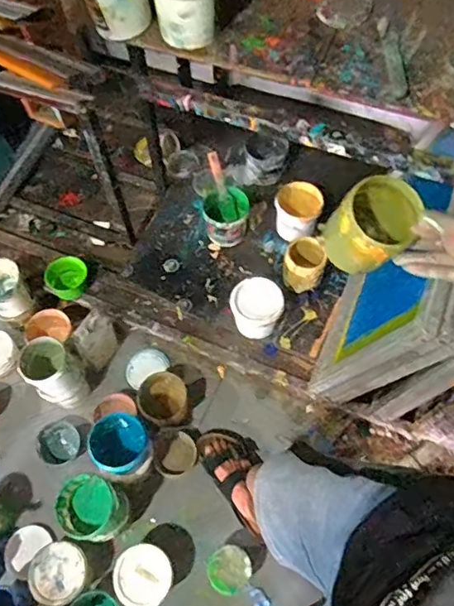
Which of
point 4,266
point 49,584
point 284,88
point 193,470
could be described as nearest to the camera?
point 284,88

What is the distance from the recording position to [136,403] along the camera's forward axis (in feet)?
4.42

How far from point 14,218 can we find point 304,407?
1005mm

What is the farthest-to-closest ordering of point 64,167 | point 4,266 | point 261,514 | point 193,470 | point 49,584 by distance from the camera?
point 64,167, point 4,266, point 193,470, point 49,584, point 261,514

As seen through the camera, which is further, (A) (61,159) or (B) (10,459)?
(A) (61,159)

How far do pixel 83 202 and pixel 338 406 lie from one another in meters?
1.00

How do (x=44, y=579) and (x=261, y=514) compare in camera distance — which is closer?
(x=261, y=514)

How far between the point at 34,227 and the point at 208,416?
78.0 cm

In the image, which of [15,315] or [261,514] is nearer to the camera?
[261,514]

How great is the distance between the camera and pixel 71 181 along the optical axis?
1.66 m

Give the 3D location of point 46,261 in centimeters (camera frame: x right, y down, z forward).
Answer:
(-56.8, -13.1, 164.1)

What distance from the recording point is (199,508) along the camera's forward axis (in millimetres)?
1313

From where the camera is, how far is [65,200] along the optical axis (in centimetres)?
164.8

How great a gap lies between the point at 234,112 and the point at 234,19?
0.509 feet

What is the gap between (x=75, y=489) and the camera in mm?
1159

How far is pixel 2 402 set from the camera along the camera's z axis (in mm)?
1414

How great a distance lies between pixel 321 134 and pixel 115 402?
812 mm

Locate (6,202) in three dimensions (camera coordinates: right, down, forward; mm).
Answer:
(-653, -297, 1535)

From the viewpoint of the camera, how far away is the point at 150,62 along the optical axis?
0.98m

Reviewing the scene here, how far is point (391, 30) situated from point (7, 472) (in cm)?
130.4

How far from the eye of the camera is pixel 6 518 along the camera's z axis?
130.0 cm

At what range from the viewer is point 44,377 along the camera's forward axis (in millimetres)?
1360

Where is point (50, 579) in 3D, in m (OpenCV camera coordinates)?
(-0.388, 0.607, 1.154)
